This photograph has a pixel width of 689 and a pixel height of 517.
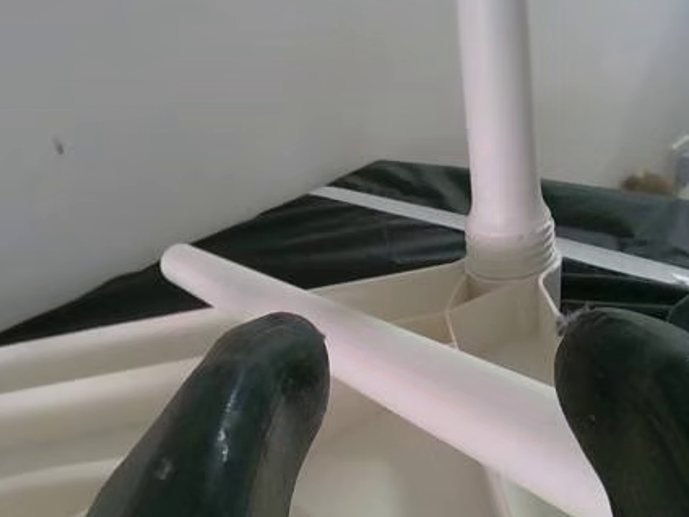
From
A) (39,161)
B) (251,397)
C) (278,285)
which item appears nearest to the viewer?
(251,397)

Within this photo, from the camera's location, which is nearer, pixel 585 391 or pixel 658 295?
pixel 585 391

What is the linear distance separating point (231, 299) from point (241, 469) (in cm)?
23.6

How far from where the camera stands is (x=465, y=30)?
29.2 cm

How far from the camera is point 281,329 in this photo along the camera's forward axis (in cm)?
9.2

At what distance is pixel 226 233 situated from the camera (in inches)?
22.68

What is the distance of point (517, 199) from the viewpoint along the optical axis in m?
0.305

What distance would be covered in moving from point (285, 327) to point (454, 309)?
0.725ft

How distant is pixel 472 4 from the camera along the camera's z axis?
28.5 cm

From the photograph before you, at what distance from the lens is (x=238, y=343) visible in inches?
3.29

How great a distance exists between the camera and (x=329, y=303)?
274mm

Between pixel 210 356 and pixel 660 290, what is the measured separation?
319mm

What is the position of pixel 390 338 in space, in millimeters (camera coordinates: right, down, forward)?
(16, 27, 219)

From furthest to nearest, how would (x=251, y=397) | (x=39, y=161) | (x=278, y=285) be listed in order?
(x=39, y=161) > (x=278, y=285) > (x=251, y=397)

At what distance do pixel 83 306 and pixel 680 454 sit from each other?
51.1 cm

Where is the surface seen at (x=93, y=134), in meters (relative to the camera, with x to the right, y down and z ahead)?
(-0.194, -0.095, 0.531)

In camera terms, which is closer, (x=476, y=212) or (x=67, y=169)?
(x=476, y=212)

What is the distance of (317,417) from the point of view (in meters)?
0.096

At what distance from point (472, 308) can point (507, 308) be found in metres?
0.019

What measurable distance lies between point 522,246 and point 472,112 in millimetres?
66

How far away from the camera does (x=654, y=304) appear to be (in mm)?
340

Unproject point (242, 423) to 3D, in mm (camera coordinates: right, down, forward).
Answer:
(-11, 17, 68)

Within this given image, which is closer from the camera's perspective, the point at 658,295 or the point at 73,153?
the point at 658,295
